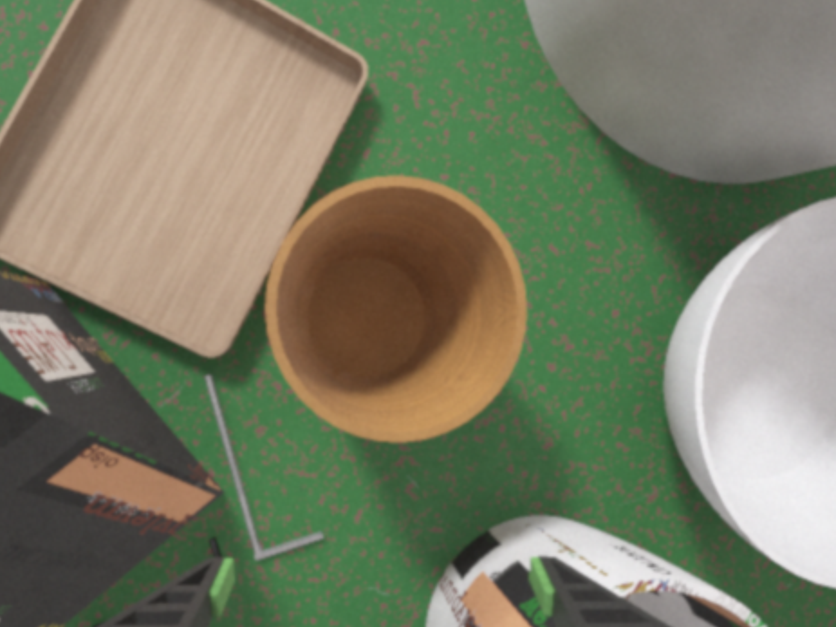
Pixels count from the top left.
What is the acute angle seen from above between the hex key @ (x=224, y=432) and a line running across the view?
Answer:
74 degrees
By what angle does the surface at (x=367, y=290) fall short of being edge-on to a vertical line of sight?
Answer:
90 degrees
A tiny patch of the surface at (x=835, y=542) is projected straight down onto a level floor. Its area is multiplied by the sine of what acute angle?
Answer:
24 degrees
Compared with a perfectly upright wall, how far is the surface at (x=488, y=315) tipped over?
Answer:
9 degrees
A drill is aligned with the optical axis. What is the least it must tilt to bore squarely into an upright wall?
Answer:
77 degrees
